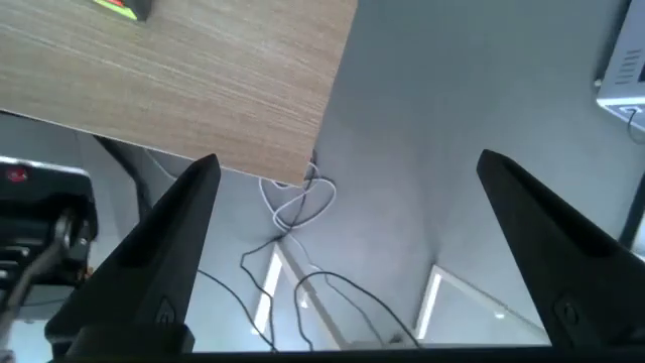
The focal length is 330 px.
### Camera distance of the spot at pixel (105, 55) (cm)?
30.6 cm

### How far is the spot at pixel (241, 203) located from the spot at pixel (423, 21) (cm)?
91.4 cm

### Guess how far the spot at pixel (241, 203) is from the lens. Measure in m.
1.105 m

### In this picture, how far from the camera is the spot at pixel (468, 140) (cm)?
130.9 cm

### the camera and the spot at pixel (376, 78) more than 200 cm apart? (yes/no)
No

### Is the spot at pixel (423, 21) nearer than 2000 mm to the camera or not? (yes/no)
Yes

